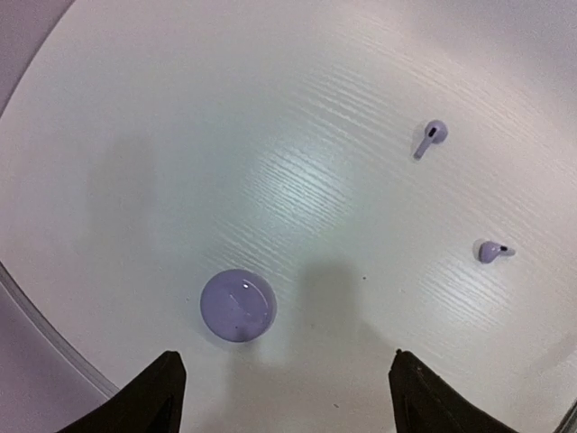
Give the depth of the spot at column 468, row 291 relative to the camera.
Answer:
19.2 cm
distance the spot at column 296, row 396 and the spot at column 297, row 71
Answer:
24.1 cm
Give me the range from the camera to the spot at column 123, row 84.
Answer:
22.9 cm
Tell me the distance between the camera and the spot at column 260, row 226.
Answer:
20.9 cm
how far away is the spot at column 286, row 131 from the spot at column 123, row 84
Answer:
15.4 cm
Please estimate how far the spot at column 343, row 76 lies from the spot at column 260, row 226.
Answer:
12.7 cm
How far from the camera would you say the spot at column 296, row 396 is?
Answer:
19.8 cm
